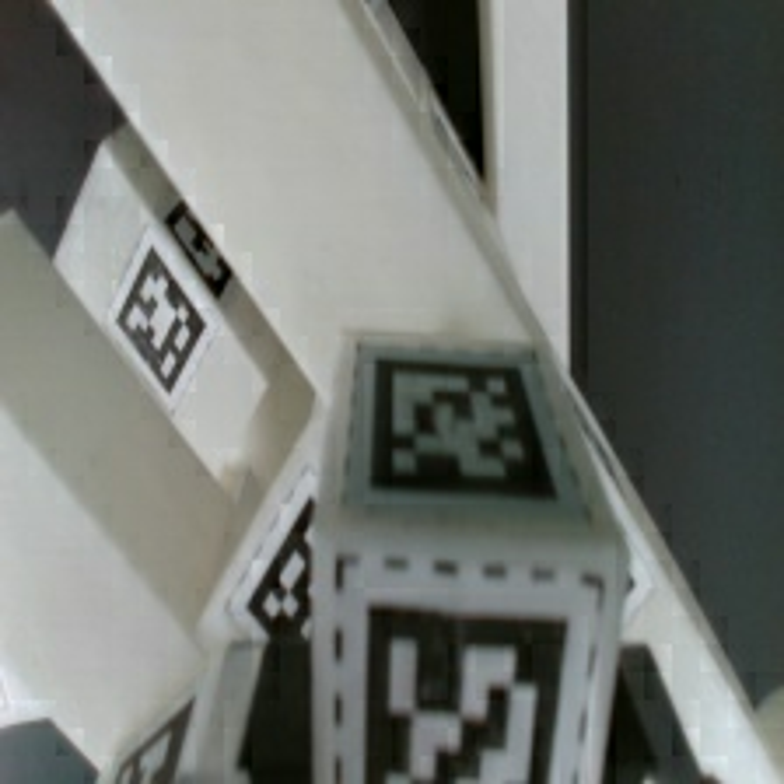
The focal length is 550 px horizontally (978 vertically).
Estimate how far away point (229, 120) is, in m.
0.089
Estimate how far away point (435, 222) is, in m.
0.092
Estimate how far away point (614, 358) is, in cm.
20.3
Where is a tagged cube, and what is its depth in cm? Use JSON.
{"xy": [470, 558], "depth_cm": 5.6}
